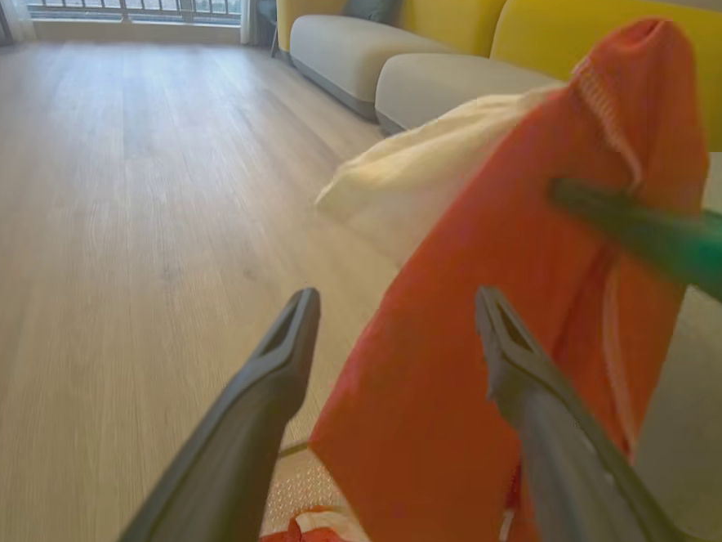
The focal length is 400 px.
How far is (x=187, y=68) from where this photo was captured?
8.627 feet

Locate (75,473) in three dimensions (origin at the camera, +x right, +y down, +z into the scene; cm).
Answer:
(-39.9, 28.4, 60.3)

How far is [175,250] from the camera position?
103.7cm

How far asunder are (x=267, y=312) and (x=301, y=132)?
117.9 cm

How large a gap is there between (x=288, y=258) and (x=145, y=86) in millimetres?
1820

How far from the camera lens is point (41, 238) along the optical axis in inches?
41.20

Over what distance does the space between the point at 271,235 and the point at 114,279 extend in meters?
0.369

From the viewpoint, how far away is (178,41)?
134.59 inches

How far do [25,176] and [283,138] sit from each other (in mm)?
864

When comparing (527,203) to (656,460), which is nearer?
(527,203)

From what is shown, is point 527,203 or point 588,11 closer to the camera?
point 527,203

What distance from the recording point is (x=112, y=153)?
1488 mm

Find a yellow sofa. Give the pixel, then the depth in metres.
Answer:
(564, 37), 1.577 metres

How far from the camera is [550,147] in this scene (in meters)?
0.147

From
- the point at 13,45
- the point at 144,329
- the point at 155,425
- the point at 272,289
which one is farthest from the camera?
the point at 13,45

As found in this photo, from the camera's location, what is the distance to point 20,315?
32.85 inches

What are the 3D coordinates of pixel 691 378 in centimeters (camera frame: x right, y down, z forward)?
(35.0, 11.6, 38.4)

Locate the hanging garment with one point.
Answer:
(510, 295)

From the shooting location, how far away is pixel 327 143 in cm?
171.8
